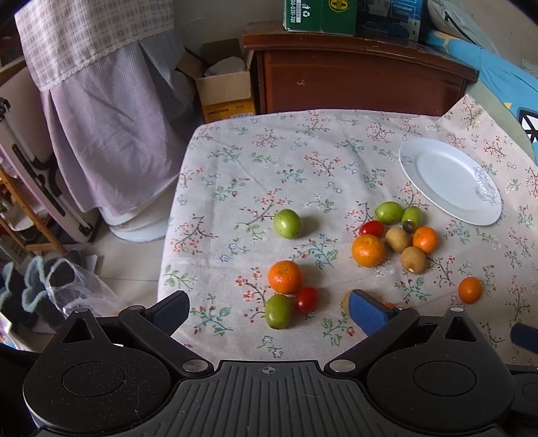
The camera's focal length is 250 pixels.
Estimate how far from the lens the empty white plate at pixel (451, 181) is. Use millimeters. No need to be exact. Digits only. Answer: 322
Range to the cardboard box at pixel (225, 90)? Use millimeters. No need to be exact. Digits only. Answer: 503
Compute the depth of the floral tablecloth at pixel (235, 161) in camera coordinates. Use millimeters. No need to be exact. Digits only. Answer: 363
What width must the gripper clear to close on the green fruit at pixel (278, 310)? Use millimeters. No need to be exact. Digits only. Answer: 23
Of the brown wooden cabinet at pixel (353, 77) and the green fruit at pixel (278, 310), which one is farther from the camera? Answer: brown wooden cabinet
